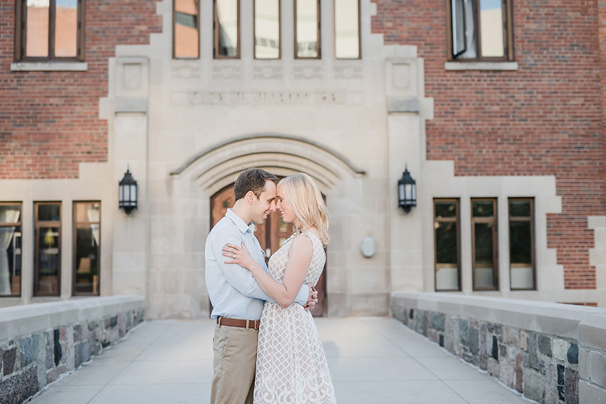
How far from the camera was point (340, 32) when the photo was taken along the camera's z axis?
10.7 metres

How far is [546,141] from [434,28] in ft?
9.08

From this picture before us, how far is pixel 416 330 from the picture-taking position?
8.52m

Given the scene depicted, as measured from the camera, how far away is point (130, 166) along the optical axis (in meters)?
10.2

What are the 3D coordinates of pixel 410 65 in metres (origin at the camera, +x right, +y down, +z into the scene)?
(1.86, -2.37, 10.55)

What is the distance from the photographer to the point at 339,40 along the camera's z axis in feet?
35.1

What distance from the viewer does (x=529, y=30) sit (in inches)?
422

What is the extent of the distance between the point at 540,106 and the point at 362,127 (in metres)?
3.15

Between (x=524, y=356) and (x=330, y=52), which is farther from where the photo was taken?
(x=330, y=52)

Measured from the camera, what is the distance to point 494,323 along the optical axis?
18.7 feet

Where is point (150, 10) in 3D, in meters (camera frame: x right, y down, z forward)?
(-2.60, -3.28, 10.45)

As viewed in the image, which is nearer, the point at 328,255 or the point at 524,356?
the point at 524,356

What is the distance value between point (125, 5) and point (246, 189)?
8508 millimetres

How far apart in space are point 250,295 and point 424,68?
8.48m

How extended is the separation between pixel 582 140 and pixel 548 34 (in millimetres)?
1961

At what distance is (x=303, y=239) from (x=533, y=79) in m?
8.95

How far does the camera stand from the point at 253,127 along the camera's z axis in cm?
1040

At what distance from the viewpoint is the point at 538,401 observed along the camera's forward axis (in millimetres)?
4762

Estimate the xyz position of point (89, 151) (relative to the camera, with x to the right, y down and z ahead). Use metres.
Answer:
(-3.62, -0.85, 10.35)

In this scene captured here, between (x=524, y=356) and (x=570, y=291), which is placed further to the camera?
(x=570, y=291)

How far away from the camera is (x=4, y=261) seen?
10.2m
